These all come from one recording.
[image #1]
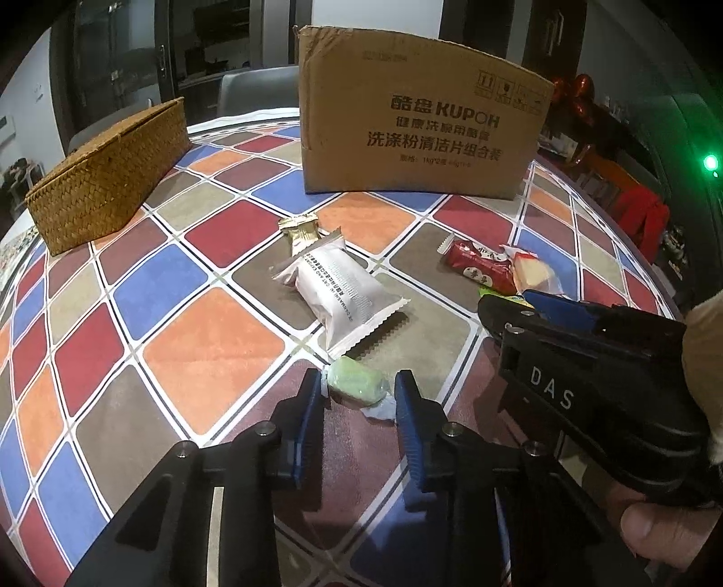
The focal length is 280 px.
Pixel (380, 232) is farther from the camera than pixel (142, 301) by 0.05 m.
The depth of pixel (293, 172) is 0.26 m.
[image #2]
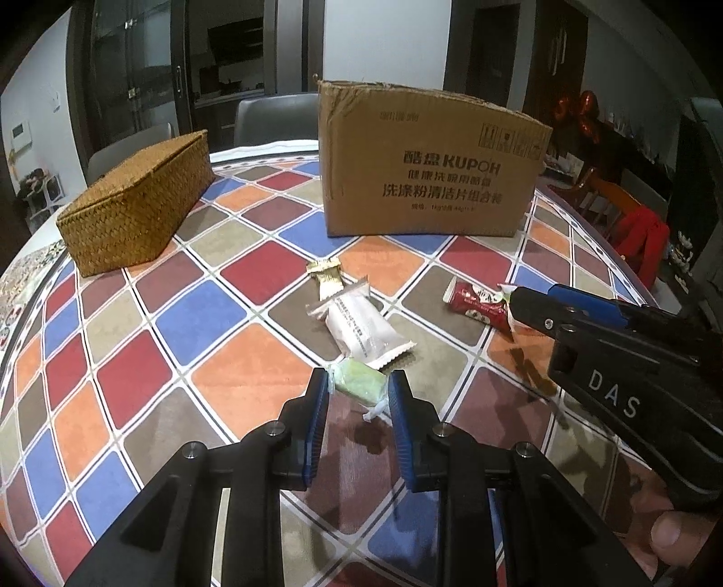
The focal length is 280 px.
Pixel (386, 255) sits 0.26 m from the camera.
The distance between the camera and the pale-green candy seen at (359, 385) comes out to 0.12 m.
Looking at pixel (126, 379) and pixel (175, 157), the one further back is pixel (175, 157).
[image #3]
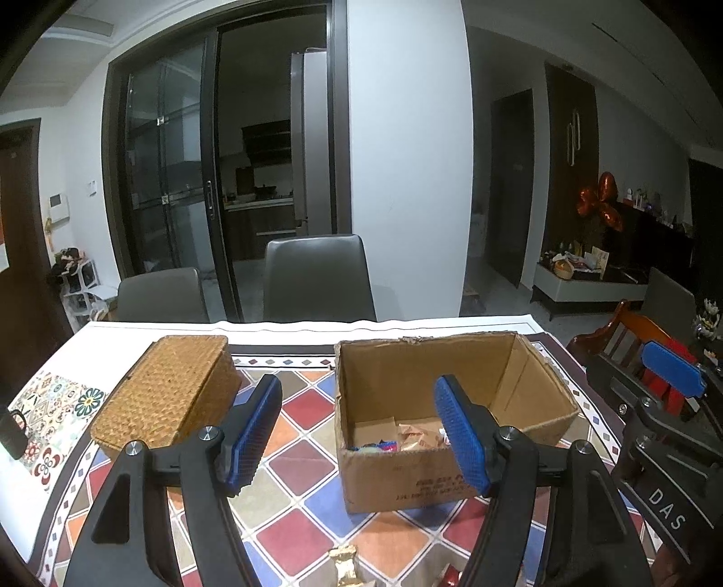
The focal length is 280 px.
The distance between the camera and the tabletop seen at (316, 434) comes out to 0.37 m.
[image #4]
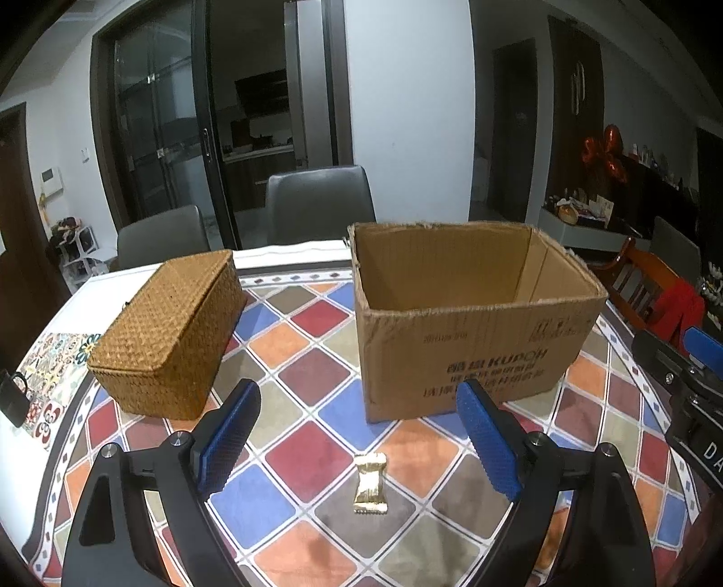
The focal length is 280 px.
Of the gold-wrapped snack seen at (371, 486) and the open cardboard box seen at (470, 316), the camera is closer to the open cardboard box.
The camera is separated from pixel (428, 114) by 1.03 m.
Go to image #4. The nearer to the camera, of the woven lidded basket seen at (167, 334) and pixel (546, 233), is the woven lidded basket seen at (167, 334).
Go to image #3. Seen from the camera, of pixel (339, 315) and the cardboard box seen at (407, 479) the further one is pixel (339, 315).
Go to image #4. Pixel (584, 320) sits 0.19 m from the camera.
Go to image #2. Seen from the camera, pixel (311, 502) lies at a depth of 0.12 m.
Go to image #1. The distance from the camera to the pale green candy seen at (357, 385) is 0.12 m.
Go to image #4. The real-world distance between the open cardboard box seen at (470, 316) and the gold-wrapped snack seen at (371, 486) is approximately 0.17 m.
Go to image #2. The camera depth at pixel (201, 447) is 0.06 m.
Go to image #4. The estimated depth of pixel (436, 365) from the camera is 0.21 m.
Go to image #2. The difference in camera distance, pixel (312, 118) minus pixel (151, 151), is 0.53 m.
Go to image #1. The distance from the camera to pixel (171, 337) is 0.13 m.
